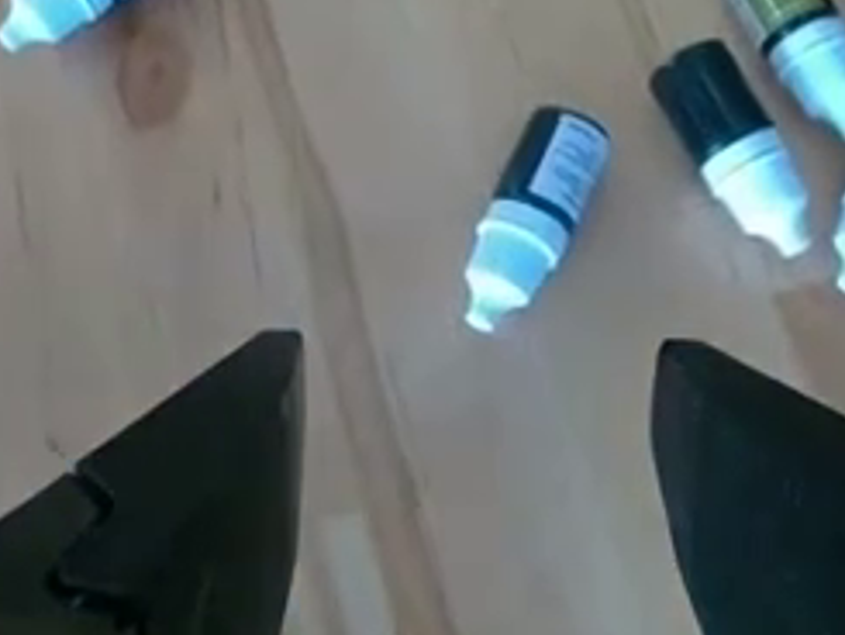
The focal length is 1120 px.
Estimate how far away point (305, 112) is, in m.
0.255
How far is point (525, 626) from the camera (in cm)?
21.1
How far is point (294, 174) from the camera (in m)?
0.249
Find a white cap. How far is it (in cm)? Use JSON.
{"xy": [522, 239], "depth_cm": 22.5}
